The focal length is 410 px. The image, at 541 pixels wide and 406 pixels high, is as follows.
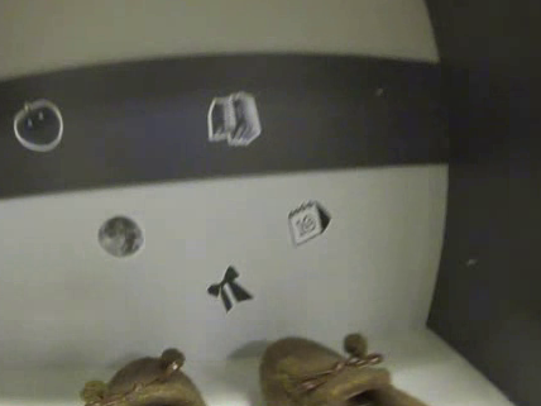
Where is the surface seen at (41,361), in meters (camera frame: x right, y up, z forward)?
(-0.224, -0.186, 0.334)

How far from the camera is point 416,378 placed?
33.7 centimetres

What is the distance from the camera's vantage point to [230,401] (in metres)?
0.317

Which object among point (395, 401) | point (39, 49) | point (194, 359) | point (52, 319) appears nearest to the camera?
point (395, 401)

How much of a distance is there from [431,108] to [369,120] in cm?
8.2

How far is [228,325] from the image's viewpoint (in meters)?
0.382

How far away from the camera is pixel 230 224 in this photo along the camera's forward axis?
36.1 cm

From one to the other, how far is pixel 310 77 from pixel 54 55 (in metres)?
0.225

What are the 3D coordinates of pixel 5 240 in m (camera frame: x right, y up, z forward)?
(-0.234, -0.037, 0.303)

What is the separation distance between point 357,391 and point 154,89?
11.87 inches

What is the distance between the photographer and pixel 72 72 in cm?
29.6

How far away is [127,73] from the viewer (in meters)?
0.310

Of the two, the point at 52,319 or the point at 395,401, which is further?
the point at 52,319

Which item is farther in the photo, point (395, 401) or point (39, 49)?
point (39, 49)

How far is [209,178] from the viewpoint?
34.8 cm

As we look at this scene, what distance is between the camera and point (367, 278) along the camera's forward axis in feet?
1.354

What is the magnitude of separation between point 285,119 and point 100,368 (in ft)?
1.076

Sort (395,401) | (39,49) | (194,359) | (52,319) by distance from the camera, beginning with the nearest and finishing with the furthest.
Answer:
1. (395,401)
2. (39,49)
3. (52,319)
4. (194,359)

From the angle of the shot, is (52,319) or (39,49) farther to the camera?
(52,319)

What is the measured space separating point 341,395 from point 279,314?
0.167m

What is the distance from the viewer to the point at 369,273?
16.24 inches

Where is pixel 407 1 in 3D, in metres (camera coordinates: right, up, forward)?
(0.168, 0.236, 0.367)

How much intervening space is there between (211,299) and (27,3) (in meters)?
0.357
